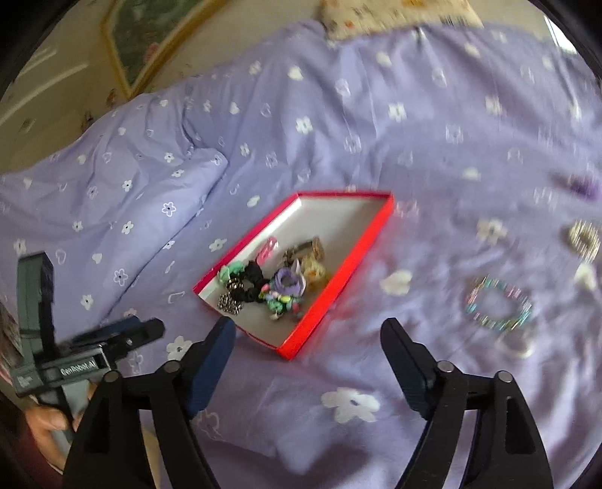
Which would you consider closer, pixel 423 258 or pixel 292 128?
pixel 423 258

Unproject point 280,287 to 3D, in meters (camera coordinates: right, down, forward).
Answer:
(-0.030, 0.034, 0.265)

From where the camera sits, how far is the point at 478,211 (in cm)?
24.9

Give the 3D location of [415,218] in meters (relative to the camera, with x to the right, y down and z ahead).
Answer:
(0.158, -0.056, 0.304)

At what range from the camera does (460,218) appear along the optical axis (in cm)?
25.8

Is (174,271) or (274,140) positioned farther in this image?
(274,140)

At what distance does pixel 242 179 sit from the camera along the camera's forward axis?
659 mm

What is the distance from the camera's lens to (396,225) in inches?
12.25

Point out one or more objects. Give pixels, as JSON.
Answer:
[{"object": "beaded bracelet", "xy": [499, 303]}]

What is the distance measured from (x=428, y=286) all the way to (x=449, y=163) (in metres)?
0.286

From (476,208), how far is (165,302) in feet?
1.752

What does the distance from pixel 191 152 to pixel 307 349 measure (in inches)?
35.04

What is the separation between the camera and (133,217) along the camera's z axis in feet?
1.740

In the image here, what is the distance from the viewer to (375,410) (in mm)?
133

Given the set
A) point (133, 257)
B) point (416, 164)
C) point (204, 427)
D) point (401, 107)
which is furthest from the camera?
point (133, 257)

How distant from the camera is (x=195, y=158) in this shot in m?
0.719

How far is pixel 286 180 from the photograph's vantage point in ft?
1.850

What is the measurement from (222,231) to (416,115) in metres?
0.527
